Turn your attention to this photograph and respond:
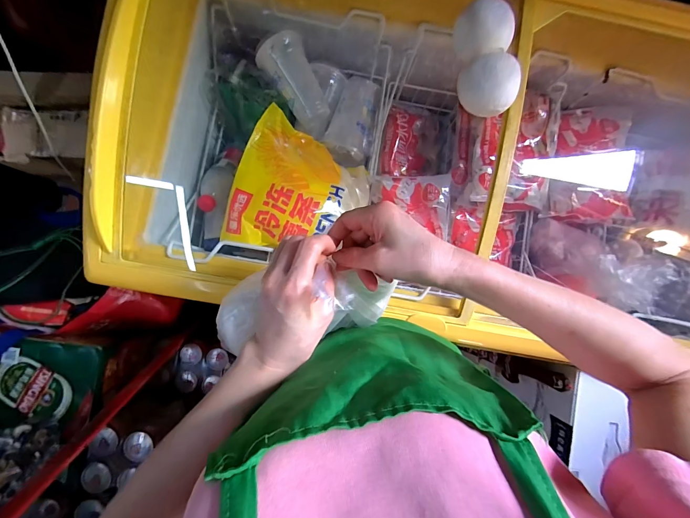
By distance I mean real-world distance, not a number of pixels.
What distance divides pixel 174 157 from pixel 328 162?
282mm

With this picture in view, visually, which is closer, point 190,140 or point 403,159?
point 190,140

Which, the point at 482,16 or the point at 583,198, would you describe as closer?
the point at 482,16

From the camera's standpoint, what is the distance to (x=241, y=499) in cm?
16.6

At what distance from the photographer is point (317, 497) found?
0.572 feet

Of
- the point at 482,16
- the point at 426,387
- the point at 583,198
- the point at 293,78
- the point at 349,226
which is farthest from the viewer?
the point at 583,198

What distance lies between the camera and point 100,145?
422mm

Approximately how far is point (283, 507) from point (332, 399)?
0.064 metres

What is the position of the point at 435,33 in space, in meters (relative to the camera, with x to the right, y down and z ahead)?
(0.163, -0.404, 0.551)

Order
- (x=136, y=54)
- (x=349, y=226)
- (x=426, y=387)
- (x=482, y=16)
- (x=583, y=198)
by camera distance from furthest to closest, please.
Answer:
1. (x=583, y=198)
2. (x=136, y=54)
3. (x=482, y=16)
4. (x=349, y=226)
5. (x=426, y=387)

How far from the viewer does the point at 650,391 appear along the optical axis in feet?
0.805

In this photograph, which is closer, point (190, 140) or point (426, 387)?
point (426, 387)

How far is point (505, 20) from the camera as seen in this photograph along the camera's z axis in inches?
16.06

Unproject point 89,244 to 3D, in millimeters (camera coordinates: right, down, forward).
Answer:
(-391, -22, 469)

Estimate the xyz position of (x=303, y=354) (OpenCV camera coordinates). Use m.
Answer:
(-0.037, 0.087, 0.279)

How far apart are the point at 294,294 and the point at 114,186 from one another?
38.0 centimetres

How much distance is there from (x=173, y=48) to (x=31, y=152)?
329 millimetres

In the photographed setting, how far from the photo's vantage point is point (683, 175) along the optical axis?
108.7 cm

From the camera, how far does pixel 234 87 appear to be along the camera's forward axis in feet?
2.034

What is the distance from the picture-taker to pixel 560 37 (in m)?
0.634

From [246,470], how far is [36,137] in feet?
2.339

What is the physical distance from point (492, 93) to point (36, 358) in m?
0.906

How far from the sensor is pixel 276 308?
0.847ft
